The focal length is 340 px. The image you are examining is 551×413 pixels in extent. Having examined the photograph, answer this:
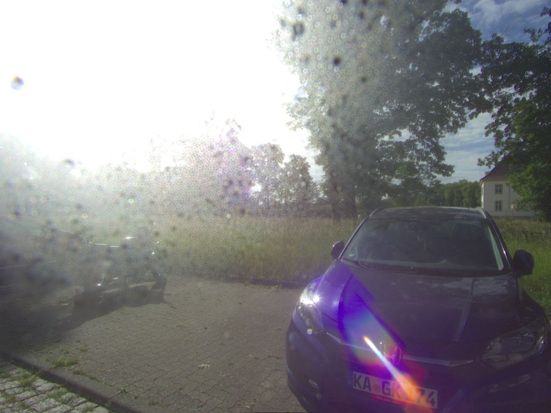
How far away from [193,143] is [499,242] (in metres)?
60.0

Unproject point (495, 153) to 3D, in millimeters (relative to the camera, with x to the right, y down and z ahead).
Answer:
(27986, -6510, 43003)

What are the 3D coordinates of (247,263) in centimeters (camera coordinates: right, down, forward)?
(-66, 130, 804)

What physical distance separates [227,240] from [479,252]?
570cm

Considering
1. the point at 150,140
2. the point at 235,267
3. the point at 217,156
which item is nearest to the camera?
the point at 235,267

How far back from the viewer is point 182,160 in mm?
70260

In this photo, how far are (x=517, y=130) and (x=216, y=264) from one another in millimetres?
47263

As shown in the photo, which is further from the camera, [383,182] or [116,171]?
[116,171]

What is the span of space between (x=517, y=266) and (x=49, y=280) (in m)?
8.51

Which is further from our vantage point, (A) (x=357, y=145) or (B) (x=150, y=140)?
(B) (x=150, y=140)

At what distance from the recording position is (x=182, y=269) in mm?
8315

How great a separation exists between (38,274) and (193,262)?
361cm

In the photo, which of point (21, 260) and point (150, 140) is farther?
point (150, 140)

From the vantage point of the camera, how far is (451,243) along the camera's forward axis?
445cm

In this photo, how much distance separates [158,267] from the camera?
302 inches

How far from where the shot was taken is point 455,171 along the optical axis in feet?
84.7

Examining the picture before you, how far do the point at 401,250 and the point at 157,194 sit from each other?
5771 centimetres

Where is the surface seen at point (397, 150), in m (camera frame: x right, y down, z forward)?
(10.93, -4.81, 30.27)

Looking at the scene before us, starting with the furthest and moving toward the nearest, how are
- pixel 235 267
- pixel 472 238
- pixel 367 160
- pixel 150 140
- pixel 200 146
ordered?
pixel 200 146 > pixel 150 140 > pixel 367 160 > pixel 235 267 > pixel 472 238

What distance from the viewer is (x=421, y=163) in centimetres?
2763

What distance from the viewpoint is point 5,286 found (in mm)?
6904

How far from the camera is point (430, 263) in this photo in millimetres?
4673

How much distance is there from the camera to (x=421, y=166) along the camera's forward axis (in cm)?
2782
